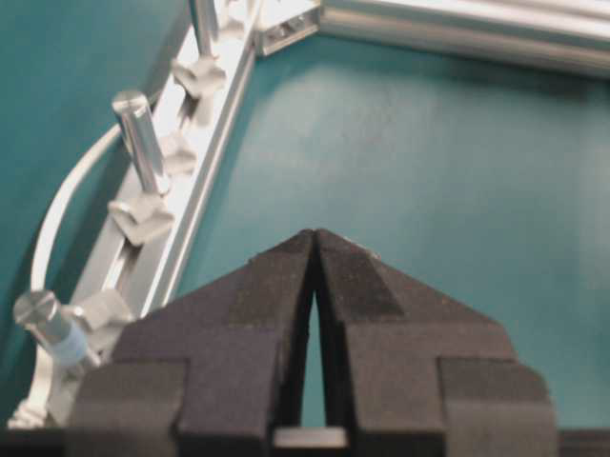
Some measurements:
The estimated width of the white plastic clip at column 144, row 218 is 20 millimetres.
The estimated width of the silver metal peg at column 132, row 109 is 11 millimetres.
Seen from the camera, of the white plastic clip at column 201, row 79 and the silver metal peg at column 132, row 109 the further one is the white plastic clip.
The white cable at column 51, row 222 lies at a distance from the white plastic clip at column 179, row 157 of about 69 millimetres.
